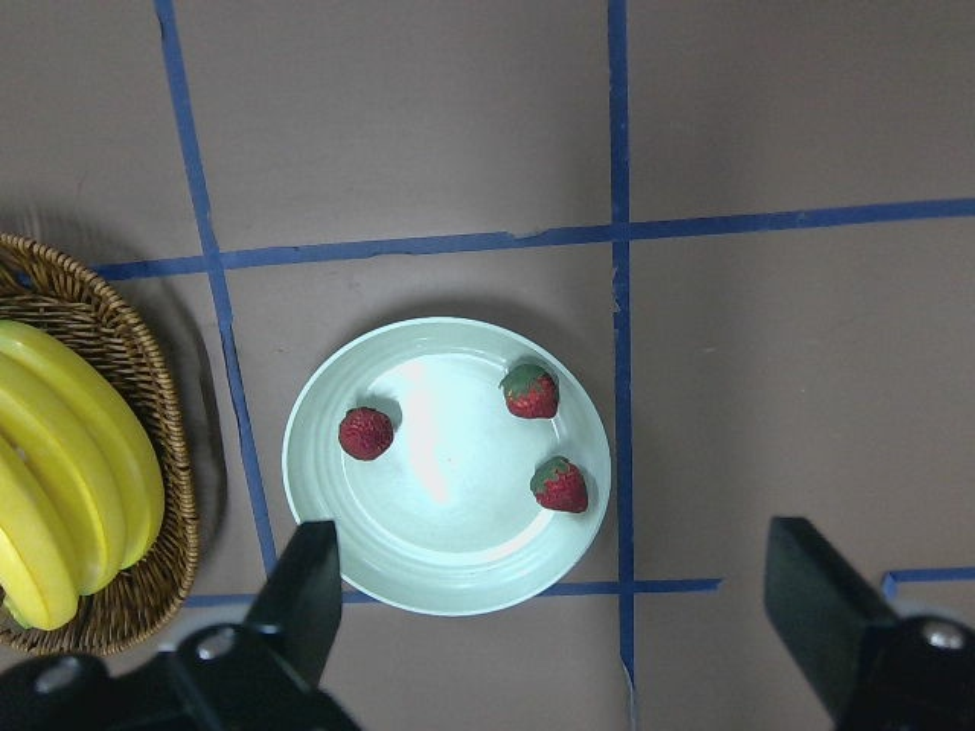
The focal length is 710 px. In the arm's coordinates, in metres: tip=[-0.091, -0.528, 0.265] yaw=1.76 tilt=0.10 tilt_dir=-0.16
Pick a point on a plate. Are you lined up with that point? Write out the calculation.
Plate: at (445, 532)
Going straight down, the gripper lands at: (544, 294)
Error right in the image ≈ -0.064 m
Error up in the image ≈ -0.153 m
Image right, in the arm's axes = (cos(yaw), sin(yaw)) = (cos(1.76), sin(1.76)) = (-0.188, 0.982)
Image up, in the arm's axes = (-sin(yaw), cos(yaw)) = (-0.982, -0.188)
Move = error right * image right + error up * image up = -0.064 * (-0.188, 0.982) + (-0.153) * (-0.982, -0.188) = (0.162, -0.034) m
Goal = tip + move = (-0.091, -0.528) + (0.162, -0.034) = (0.071, -0.562) m
Distance to move = sqrt(0.162^2 + (-0.034)^2) = 0.166 m
Lined up (within 0.02 m)? 0.166 >= 0.02, so no
